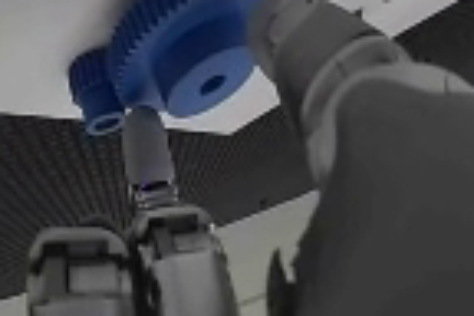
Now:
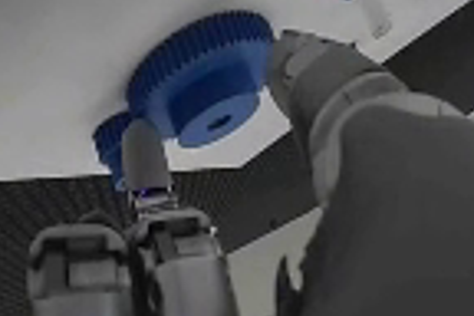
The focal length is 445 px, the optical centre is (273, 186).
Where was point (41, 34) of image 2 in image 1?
out of view
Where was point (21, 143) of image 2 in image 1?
out of view
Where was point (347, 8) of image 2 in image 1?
out of view
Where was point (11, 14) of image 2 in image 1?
out of view
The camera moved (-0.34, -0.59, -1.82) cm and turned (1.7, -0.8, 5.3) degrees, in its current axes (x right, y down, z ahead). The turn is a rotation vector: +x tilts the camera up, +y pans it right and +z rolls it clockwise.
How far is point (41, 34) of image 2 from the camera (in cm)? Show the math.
Same point in image 1: out of view, so can't triangulate
Depth: about 11.2 cm
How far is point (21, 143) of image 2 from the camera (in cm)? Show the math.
Same point in image 1: out of view, so can't triangulate
Depth: about 15.3 cm
